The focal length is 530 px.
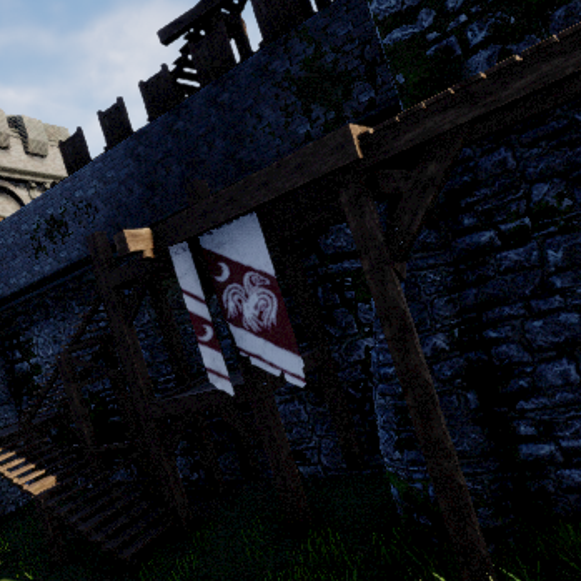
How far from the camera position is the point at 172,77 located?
15768mm

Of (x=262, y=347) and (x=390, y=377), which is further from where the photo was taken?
(x=390, y=377)

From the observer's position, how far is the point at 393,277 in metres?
6.77

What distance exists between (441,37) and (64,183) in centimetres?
1186

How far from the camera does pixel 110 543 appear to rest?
10612mm

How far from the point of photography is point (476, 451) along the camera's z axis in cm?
812

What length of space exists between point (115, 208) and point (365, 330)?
797 cm

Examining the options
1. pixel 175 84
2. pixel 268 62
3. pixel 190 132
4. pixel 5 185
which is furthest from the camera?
pixel 5 185

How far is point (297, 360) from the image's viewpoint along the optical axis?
802cm

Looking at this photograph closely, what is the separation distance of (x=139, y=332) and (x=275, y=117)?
302 inches

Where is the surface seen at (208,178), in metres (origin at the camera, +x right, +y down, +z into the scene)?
(-2.18, -2.87, 13.61)

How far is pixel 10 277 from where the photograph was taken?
17802 millimetres

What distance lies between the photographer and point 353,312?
12923 millimetres

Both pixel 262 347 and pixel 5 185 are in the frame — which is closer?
pixel 262 347

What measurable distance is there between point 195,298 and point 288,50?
6.87 m

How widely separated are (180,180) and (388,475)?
352 inches

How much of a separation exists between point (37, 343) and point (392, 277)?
51.9ft

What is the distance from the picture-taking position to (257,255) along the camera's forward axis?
8.07m

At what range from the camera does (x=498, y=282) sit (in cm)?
829

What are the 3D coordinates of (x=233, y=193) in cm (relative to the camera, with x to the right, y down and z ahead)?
(-85, -137, 756)

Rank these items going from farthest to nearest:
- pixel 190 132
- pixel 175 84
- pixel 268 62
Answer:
1. pixel 175 84
2. pixel 190 132
3. pixel 268 62

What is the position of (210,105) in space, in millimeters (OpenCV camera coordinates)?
(-2089, -4635, 13309)

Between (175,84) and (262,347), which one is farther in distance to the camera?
(175,84)
